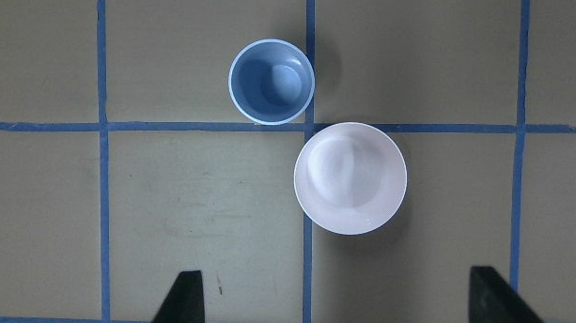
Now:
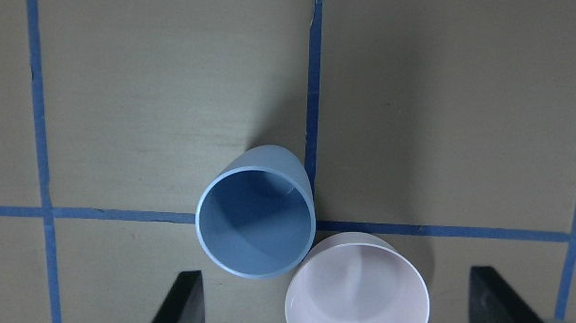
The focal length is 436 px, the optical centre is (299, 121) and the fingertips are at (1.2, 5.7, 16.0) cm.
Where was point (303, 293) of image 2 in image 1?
[308, 181]
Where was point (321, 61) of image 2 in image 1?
out of view
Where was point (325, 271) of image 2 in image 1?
[325, 162]
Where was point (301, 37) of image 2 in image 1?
out of view
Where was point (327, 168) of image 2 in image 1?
[323, 81]
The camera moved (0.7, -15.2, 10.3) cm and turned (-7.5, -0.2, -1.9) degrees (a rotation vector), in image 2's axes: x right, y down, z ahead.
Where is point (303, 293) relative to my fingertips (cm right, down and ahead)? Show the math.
Same point in image 1: (308, 181)
Lens distortion: small
Without the rotation = (308, 181) rotated by (7.5, 0.2, 1.9) degrees = (308, 124)
Shift in y = 124 − 293 = -169 px
Pixels from centre = 124 − 121 = 3 px
Depth = (focal length × move down − pixels from centre × move ahead) ÷ shift = (436 × (-15.2) − 3 × 10.3) ÷ (-169) = (-6627.2 − 30.9) ÷ (-169) = -6658.1 ÷ (-169) = 39.4 cm
Right of the camera = (x − centre x) × depth ÷ focal length = (303 − 299) × 39.4 ÷ 436 = 0.4 cm
Down from the camera = (y − centre y) × depth ÷ focal length = (293 − 121) × 39.4 ÷ 436 = 15.5 cm
From the fingertips = (right, down, depth) − fingertips = (0.4, 15.5, 39.4) − (1.2, 5.7, 16.0) = (-0.8, 9.8, 23.4) cm
Would closing now pinch that exact spot? no
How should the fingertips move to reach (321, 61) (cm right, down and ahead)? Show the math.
Same point in image 1: out of view, so can't triangulate
Depth by eye ≈ 36.7 cm
Right of the camera = (x − centre x) × depth ÷ focal length = (321 − 299) × 36.7 ÷ 436 = 1.9 cm
Down from the camera = (y − centre y) × depth ÷ focal length = (61 − 121) × 36.7 ÷ 436 = -5.1 cm
From the fingertips = (right, down, depth) − fingertips = (1.9, -5.1, 36.7) − (1.2, 5.7, 16.0) = (0.7, -10.8, 20.7) cm
Would closing now pinch that exact spot? no
